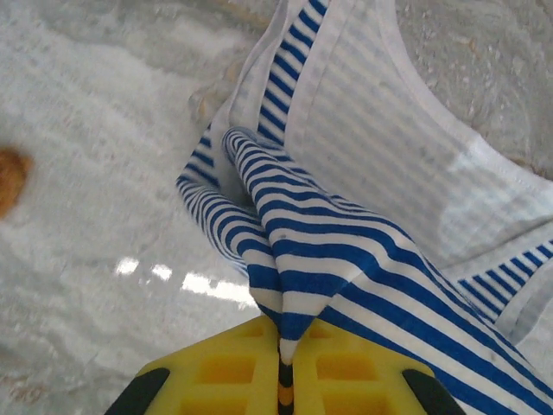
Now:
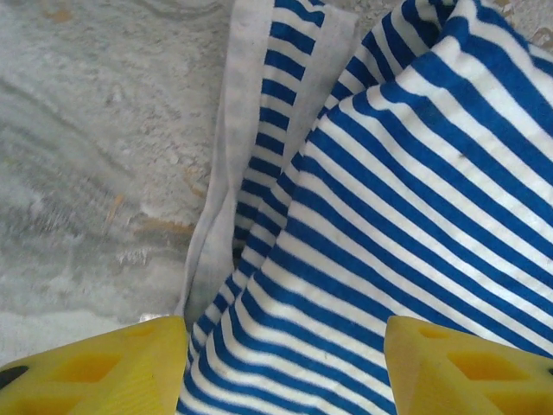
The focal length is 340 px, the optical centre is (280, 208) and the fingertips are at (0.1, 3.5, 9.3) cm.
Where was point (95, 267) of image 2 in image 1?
[136, 13]
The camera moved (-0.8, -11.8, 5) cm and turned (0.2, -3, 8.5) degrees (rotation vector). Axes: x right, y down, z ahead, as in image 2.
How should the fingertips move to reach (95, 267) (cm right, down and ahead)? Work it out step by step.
Match in image 1: (136, 13)
Lens distortion: small
Corrected for the turn = (136, 13) rotated by (-0.2, 3, -8.5) degrees = (131, 40)
Shift in y = 40 - 267 = -227 px
Pixels from centre = 40 - 208 = -168 px
Depth = (focal length · move down - pixels from centre · move ahead) / shift = (340 · (-11.8) - (-168) · 5) / (-227) = (-4012 - (-840)) / (-227) = -3172 / (-227) = 14.0 cm
Right of the camera = (x - centre x) · depth / focal length = (95 - 280) · 14.0 / 340 = -7.6 cm
Down from the camera = (y - centre y) · depth / focal length = (267 - 208) · 14.0 / 340 = 2.4 cm
From the fingertips = (right, down, depth) - fingertips = (-7.6, 2.4, 14.0) - (0.1, 3.5, 9.3) = (-7.7, -1.1, 4.7) cm
Would closing now pinch that exact spot? no
